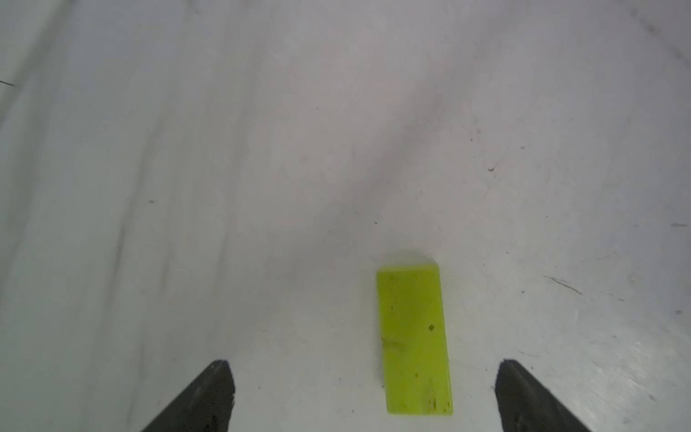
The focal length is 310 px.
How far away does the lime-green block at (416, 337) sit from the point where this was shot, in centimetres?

13.6 centimetres

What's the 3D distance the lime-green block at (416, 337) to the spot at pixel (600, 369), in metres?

0.080 metres

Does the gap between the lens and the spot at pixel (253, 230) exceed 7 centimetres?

Yes

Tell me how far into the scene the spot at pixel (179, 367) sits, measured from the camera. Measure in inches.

7.1 inches

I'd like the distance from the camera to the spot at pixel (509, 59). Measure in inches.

5.4 inches

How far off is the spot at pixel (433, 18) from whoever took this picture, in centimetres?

14.5 centimetres

